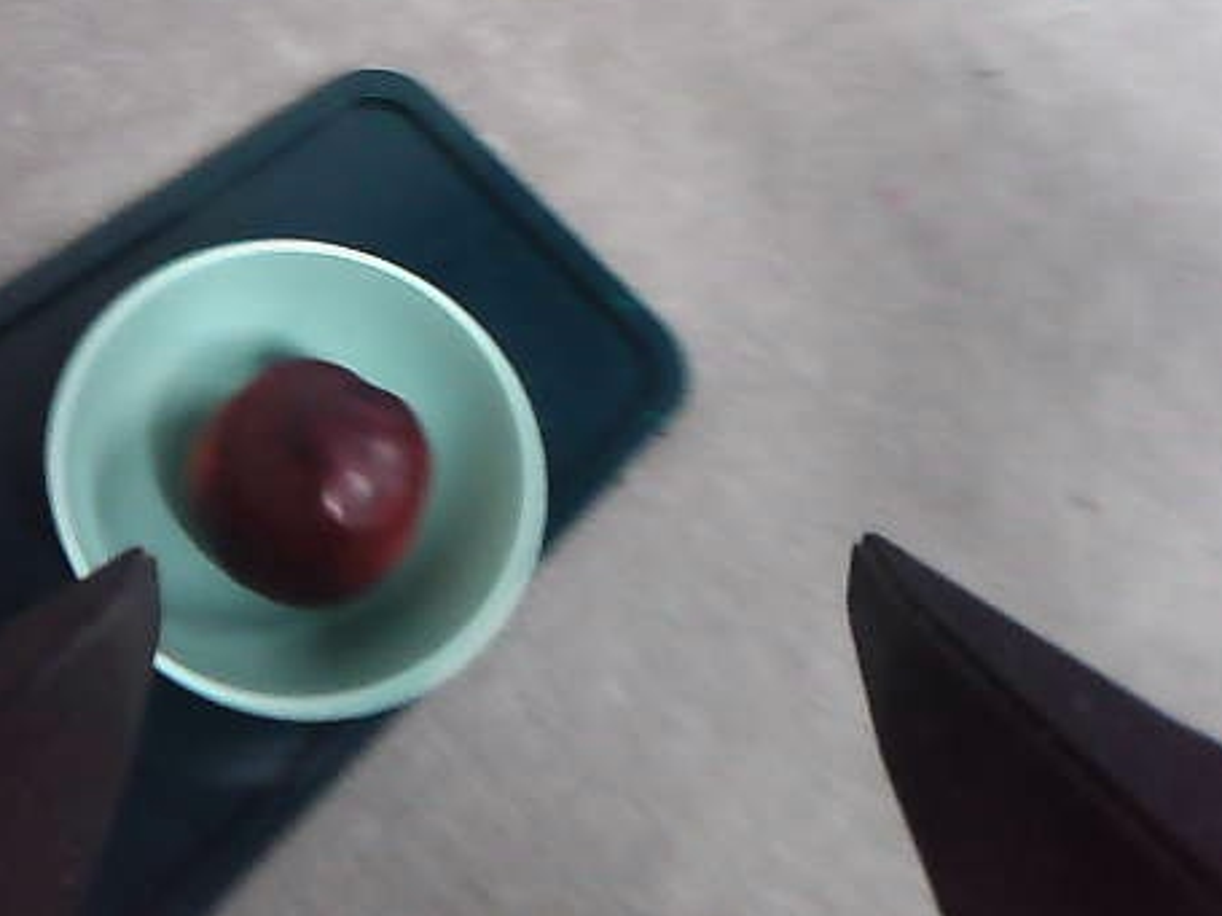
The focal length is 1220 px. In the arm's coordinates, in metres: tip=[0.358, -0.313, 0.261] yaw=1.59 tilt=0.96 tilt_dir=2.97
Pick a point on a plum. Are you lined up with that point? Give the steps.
Plum: at (312, 482)
Where the gripper would land if lowered vertically: (277, 887)
Offset right in the image: about -0.006 m (as if seen from straight overhead; perspective puts the point's pixel right of the landing spot)
Offset up in the image: about 0.083 m
Image right, in the arm's axes = (cos(yaw), sin(yaw)) = (cos(1.59), sin(1.59)) = (-0.019, 1.000)
Image up, in the arm's axes = (-sin(yaw), cos(yaw)) = (-1.000, -0.019)
Move = offset right * image right + offset up * image up = -0.006 * (-0.019, 1.000) + 0.083 * (-1.000, -0.019) = (-0.083, -0.008) m
New position = tip + move = (0.358, -0.313) + (-0.083, -0.008) = (0.275, -0.321) m
Length of the move = sqrt((-0.083)^2 + (-0.008)^2) = 0.083 m
Lined up (within 0.02 m)? 0.083 >= 0.02, so no
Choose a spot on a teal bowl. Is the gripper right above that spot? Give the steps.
Teal bowl: at (463, 339)
Where the gripper would land if lowered vertically: (277, 887)
Offset right in the image: about 0.033 m
Offset up in the image: about 0.131 m
Image right, in the arm's axes = (cos(yaw), sin(yaw)) = (cos(1.59), sin(1.59)) = (-0.019, 1.000)
Image up, in the arm's axes = (-sin(yaw), cos(yaw)) = (-1.000, -0.019)
Move = offset right * image right + offset up * image up = 0.033 * (-0.019, 1.000) + 0.131 * (-1.000, -0.019) = (-0.132, 0.031) m
New position = tip + move = (0.358, -0.313) + (-0.132, 0.031) = (0.226, -0.282) m
Length of the move = sqrt((-0.132)^2 + 0.031^2) = 0.136 m
Lined up (within 0.02 m)? 0.136 >= 0.02, so no
